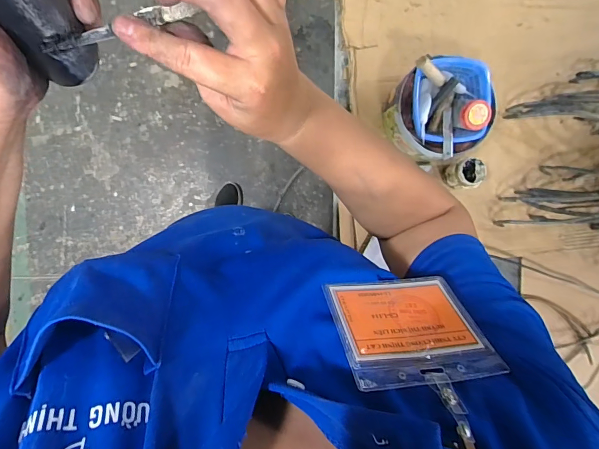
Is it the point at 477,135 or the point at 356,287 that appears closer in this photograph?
the point at 356,287

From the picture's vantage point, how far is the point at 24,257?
1397 millimetres

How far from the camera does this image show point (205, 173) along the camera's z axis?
1.404m

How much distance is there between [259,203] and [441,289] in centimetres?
115.5

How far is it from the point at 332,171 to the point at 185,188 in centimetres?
117.2

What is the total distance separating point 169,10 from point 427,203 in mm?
285

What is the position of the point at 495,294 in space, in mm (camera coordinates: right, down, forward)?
(159, 57, 314)

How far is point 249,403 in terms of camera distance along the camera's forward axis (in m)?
0.205

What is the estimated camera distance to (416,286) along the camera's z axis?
0.973ft

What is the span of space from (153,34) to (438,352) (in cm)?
25.8

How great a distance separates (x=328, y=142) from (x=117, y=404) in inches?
9.28

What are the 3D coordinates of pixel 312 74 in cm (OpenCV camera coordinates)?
(4.9, -57.3, 143.6)

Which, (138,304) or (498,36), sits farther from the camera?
(498,36)

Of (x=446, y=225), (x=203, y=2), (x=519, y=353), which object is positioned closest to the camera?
(x=203, y=2)

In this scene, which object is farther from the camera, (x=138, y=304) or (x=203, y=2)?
(x=138, y=304)

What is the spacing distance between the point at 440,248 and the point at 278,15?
236 millimetres

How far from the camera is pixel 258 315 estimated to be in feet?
0.866

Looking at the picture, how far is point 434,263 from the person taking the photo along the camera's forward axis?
33.7 cm

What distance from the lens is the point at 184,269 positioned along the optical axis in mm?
287

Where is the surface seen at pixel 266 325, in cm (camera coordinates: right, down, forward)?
(-2.3, 7.0, 25.9)

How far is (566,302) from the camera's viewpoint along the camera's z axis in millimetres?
850

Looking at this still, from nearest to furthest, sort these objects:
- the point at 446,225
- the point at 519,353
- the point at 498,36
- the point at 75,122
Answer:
1. the point at 519,353
2. the point at 446,225
3. the point at 498,36
4. the point at 75,122

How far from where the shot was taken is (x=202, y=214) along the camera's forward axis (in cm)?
42.5
